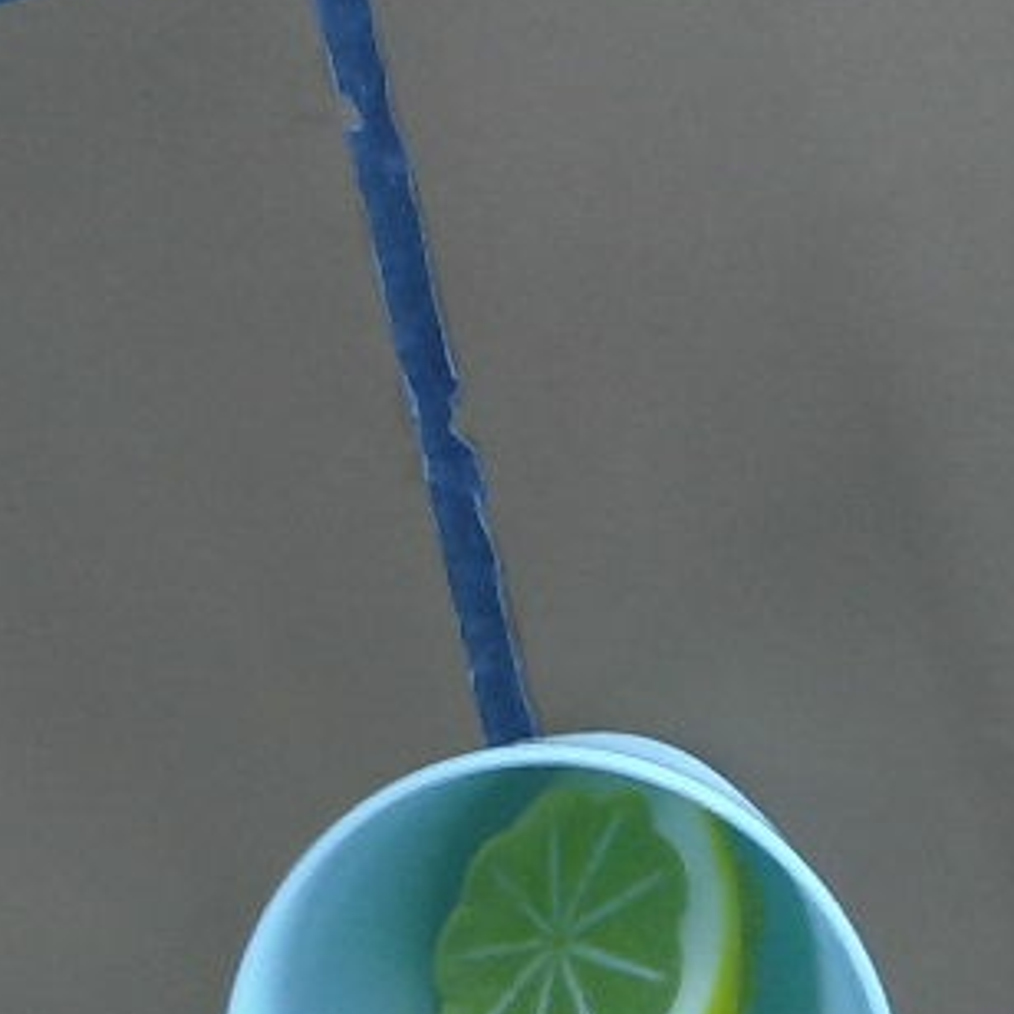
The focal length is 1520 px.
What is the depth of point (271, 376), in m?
0.269
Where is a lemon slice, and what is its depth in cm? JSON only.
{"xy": [590, 936], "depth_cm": 20.9}
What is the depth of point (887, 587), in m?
0.250
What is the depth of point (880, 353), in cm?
25.3
